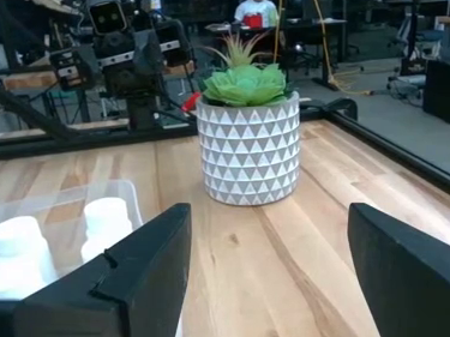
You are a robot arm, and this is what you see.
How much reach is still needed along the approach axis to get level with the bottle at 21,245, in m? About 0.145 metres, forward only.
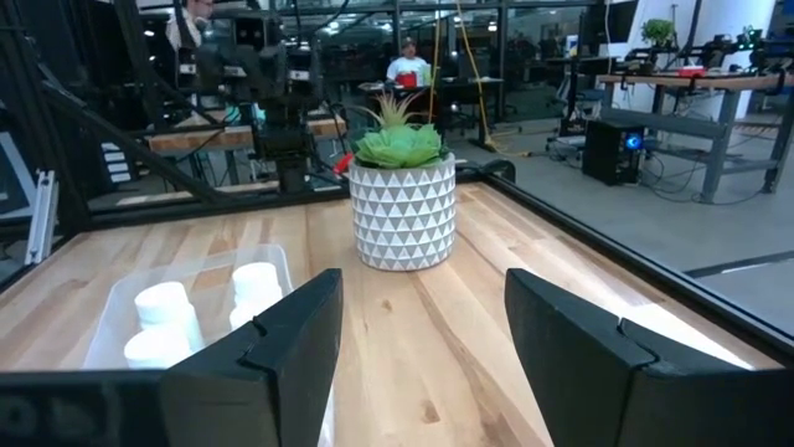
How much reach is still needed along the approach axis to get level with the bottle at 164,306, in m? About 0.145 metres, forward only.
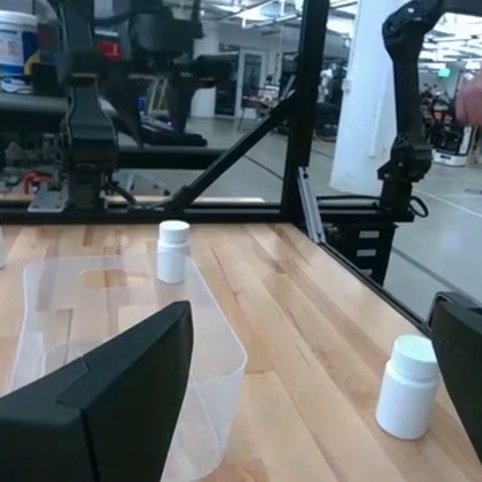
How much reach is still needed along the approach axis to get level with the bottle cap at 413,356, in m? About 0.143 metres, forward only.
